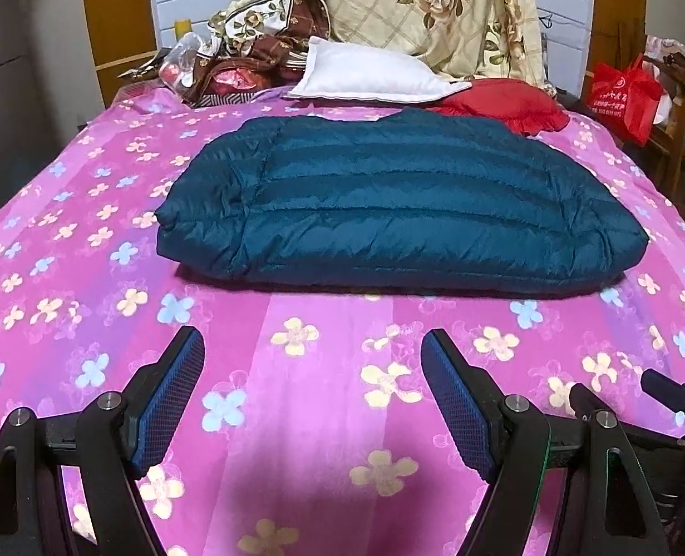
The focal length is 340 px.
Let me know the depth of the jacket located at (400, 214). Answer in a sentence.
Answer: It's roughly 11.7 inches from the lens.
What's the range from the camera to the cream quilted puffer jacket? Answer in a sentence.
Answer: I don't see any cream quilted puffer jacket in this image.
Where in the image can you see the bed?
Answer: (55, 286)
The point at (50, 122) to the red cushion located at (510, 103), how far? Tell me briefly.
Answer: About 76.7 inches apart.
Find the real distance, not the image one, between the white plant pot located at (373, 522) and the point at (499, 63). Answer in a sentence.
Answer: There isn't a white plant pot in this view.
